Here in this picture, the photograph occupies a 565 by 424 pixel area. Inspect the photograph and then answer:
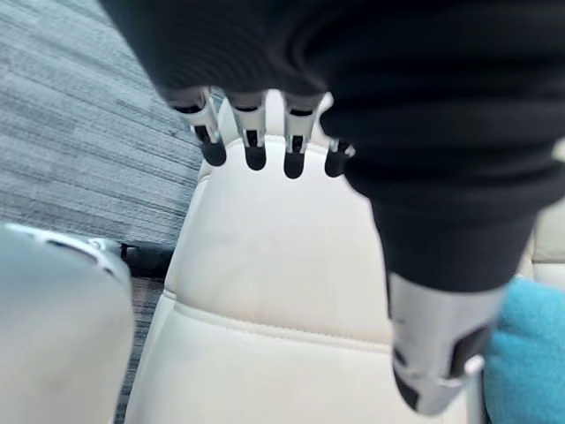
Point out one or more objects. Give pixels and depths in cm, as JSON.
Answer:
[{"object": "blue cushion", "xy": [530, 353], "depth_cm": 28.8}]

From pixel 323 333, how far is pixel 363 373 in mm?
56

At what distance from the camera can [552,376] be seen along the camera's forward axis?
27.2 centimetres

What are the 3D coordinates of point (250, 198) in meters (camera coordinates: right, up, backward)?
(-0.037, 0.021, -0.252)

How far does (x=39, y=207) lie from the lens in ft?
1.543

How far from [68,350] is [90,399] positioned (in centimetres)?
4.5

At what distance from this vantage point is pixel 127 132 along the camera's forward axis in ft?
1.808

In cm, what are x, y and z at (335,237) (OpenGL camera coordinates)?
(4.5, -1.6, -25.9)

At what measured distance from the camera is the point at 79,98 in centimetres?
52.4

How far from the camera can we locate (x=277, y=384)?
0.210 metres

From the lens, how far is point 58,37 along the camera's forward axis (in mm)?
524

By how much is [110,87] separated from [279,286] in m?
0.587

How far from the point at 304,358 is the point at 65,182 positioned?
53.6 cm

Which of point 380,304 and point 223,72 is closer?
point 223,72

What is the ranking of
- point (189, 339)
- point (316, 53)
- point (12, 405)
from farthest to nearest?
1. point (189, 339)
2. point (12, 405)
3. point (316, 53)

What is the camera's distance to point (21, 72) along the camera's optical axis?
0.489m

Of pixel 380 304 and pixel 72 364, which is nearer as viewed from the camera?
pixel 72 364

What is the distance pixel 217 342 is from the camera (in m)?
0.212
